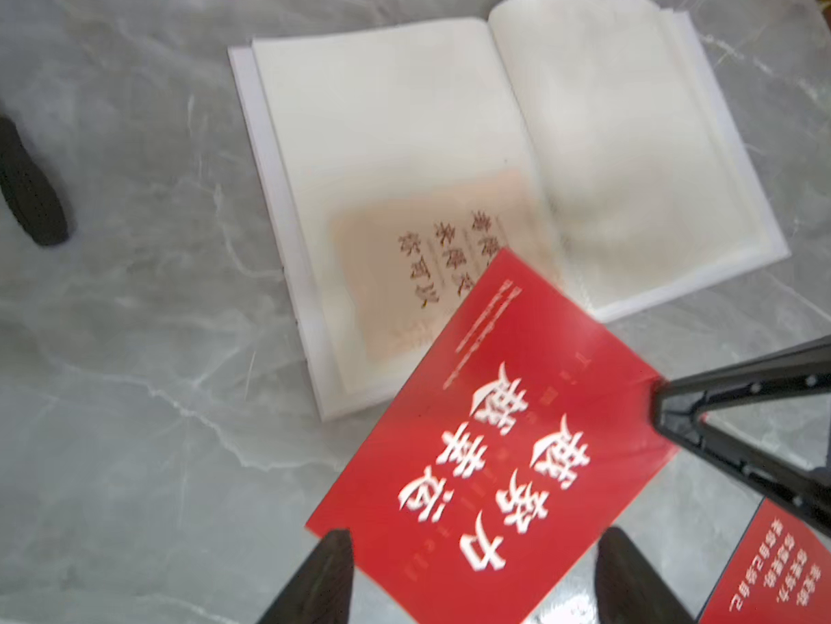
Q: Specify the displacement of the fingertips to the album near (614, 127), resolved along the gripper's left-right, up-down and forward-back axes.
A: 12.1 cm right, 3.2 cm up and 34.8 cm forward.
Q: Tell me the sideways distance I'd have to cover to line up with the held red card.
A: My estimate is 0.8 cm right.
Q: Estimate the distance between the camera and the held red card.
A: Maybe 18.1 cm.
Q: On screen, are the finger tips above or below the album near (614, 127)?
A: The finger tips appear below the album near (614, 127) in the photo.
